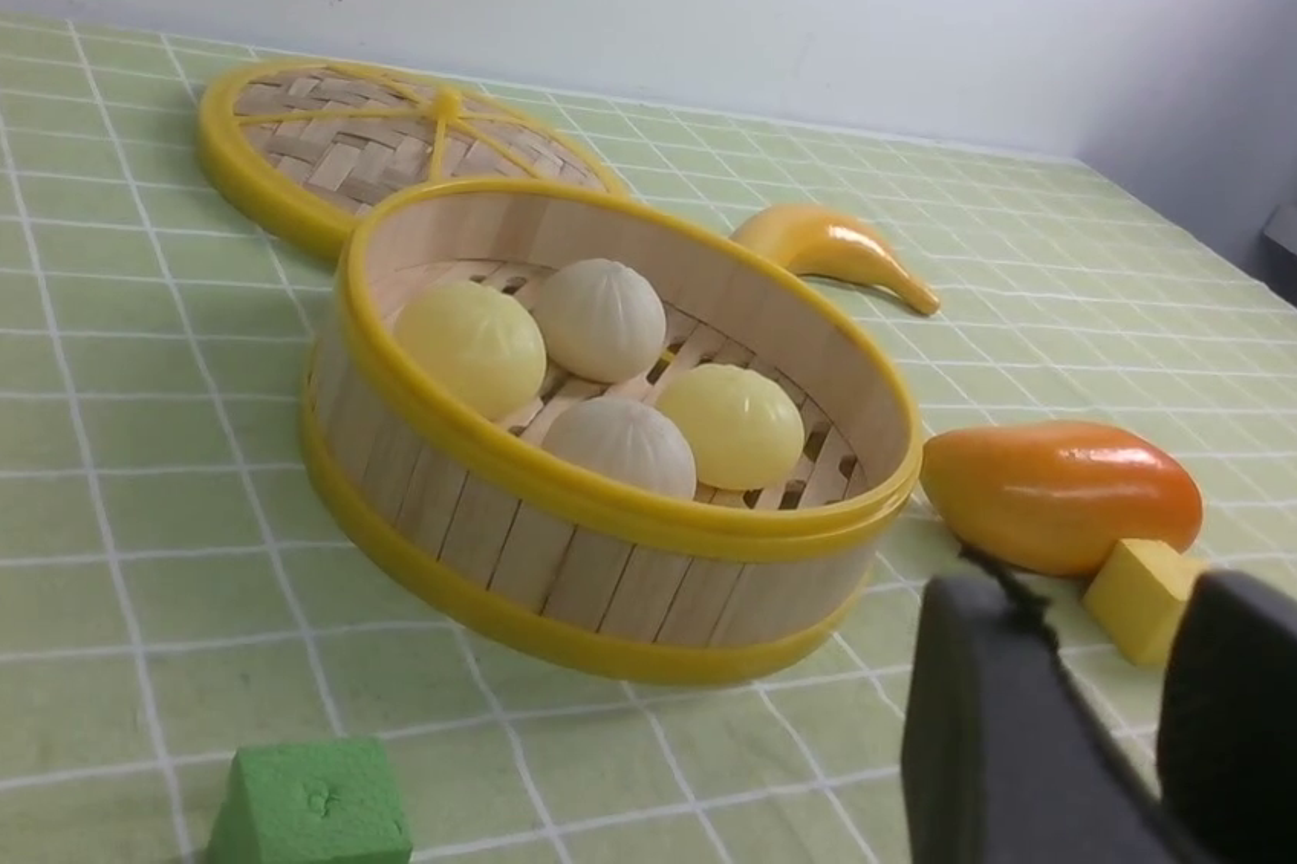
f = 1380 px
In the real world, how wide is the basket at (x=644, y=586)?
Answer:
7.6 inches or so.
